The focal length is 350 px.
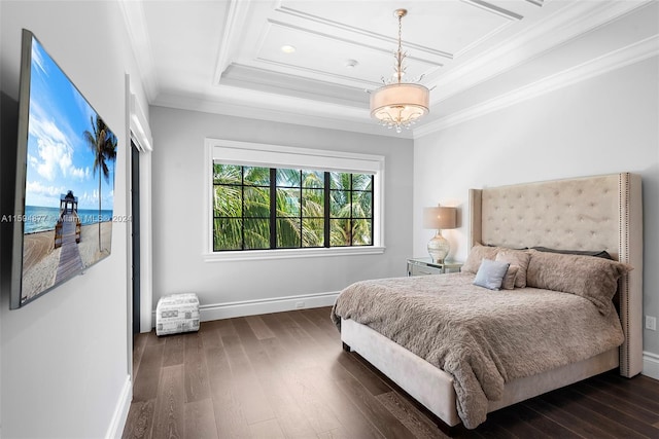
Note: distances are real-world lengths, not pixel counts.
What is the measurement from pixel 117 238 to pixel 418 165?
4.30 metres

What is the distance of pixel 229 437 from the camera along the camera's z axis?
6.57 feet

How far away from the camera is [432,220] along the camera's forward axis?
14.7ft

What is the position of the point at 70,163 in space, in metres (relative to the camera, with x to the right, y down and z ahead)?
(-0.82, -0.18, 1.10)

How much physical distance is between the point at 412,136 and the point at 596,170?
2687 millimetres

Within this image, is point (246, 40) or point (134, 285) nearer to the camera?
point (246, 40)

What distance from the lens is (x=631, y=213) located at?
2729 mm

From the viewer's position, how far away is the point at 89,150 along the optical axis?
1.32 metres

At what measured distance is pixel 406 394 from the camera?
8.17 ft

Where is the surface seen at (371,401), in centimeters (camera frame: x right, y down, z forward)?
(29, 126, 238)

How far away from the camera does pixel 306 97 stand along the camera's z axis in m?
4.03

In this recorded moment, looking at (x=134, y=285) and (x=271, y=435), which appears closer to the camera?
(x=271, y=435)

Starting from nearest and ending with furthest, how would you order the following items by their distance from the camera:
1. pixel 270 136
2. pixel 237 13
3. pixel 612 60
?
pixel 237 13 → pixel 612 60 → pixel 270 136

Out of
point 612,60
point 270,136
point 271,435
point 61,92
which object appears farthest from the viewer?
point 270,136

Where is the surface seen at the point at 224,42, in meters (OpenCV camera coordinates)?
(-0.83, -1.41, 2.74)

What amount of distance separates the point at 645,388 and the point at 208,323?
4046 millimetres

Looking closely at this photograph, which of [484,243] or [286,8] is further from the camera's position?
[484,243]

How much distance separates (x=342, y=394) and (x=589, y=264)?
2198mm

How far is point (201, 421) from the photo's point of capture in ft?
7.08

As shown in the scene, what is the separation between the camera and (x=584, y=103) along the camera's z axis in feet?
10.5

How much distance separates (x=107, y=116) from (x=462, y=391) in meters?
2.44

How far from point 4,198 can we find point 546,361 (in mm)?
2753

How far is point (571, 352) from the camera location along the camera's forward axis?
2.38 m
